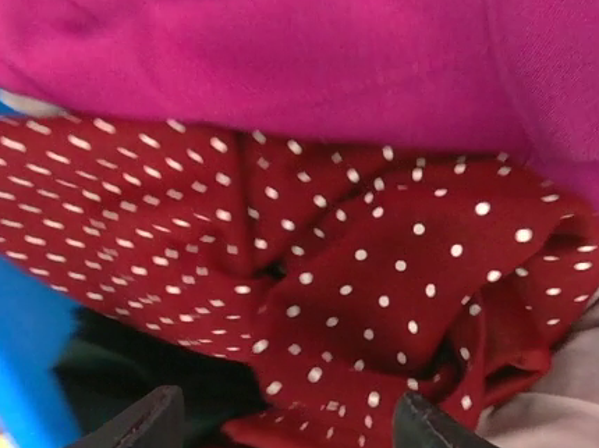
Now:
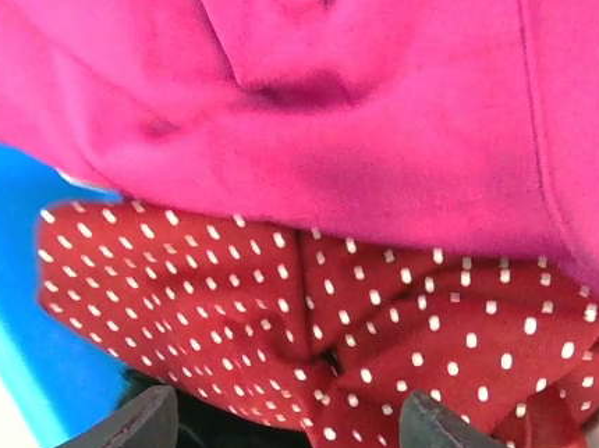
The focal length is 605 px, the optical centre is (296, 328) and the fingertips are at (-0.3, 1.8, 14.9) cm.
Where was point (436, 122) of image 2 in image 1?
out of view
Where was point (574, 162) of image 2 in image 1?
[526, 16]
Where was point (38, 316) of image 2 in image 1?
out of view
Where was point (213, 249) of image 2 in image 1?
[153, 162]
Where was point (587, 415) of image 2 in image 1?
[555, 332]
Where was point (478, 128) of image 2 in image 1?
out of view
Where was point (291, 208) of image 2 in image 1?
[227, 103]
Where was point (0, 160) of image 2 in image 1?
out of view
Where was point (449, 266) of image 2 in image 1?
[400, 161]
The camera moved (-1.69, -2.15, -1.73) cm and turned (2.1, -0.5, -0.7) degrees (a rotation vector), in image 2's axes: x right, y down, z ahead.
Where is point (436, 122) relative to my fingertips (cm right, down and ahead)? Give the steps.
In image 1: out of view, so can't triangulate
Estimated depth ≈ 16.5 cm
Right of the camera = (x − centre x) × depth ÷ focal length = (436 − 296) × 16.5 ÷ 605 = 3.8 cm
Down from the camera = (y − centre y) × depth ÷ focal length = (122 − 328) × 16.5 ÷ 605 = -5.6 cm
Offset = (right, down, depth) − fingertips = (3.8, -5.6, 16.5) − (-0.3, 1.8, 14.9) = (4.1, -7.4, 1.6) cm
Between the fingers? no
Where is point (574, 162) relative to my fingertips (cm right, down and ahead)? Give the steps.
In image 1: (526, 16)
Lens distortion: small
Corrected for the turn = (526, 16) rotated by (-2.1, 0.5, 0.7) degrees = (532, 45)
Parallax in y = 45 − 162 = -117 px
Pixels from centre = 45 − 328 = -283 px
Depth = (focal length × move down − pixels from centre × move ahead) ÷ parallax = (605 × (-2.15) − (-283) × (-1.73)) ÷ (-117) = (-1300.75 − 489.59) ÷ (-117) = -1790.34 ÷ (-117) = 15.3 cm
Right of the camera = (x − centre x) × depth ÷ focal length = (574 − 296) × 15.3 ÷ 605 = 7.0 cm
Down from the camera = (y − centre y) × depth ÷ focal length = (162 − 328) × 15.3 ÷ 605 = -4.2 cm
Offset = (right, down, depth) − fingertips = (7.0, -4.2, 15.3) − (-0.3, 1.8, 14.9) = (7.3, -6.0, 0.4) cm
Between the fingers? no
